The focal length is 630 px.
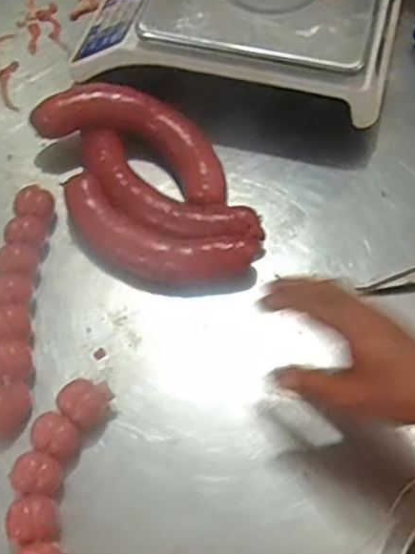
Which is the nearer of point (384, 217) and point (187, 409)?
point (187, 409)

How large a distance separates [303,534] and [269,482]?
1.76 inches

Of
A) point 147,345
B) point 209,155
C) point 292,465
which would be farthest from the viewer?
point 209,155

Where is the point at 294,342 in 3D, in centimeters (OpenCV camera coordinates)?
(7.6, 5.7, 54.6)

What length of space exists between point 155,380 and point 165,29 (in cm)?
33.7

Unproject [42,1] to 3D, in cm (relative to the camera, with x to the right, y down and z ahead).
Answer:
(-20.1, -33.6, 76.9)

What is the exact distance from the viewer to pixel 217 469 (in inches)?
19.69

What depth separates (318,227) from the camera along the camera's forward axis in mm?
613

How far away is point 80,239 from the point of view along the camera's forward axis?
1.991 feet

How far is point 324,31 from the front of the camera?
0.602 m

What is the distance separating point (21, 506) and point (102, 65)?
438 millimetres

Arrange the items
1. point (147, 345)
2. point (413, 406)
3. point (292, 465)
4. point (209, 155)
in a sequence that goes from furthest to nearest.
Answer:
point (209, 155) > point (147, 345) > point (292, 465) > point (413, 406)

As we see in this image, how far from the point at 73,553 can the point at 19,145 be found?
40.9cm

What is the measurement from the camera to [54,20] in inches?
29.70

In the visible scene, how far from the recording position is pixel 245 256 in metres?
0.566

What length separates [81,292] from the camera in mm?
585

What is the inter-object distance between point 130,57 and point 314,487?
449mm

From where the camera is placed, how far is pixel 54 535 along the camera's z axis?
1.536ft

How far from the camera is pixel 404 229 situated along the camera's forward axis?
608 mm

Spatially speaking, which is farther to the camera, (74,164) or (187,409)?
(74,164)

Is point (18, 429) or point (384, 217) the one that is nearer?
point (18, 429)

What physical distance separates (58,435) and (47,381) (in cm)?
5.6

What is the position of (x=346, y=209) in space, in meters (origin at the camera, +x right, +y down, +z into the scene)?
(0.139, -0.067, 0.621)
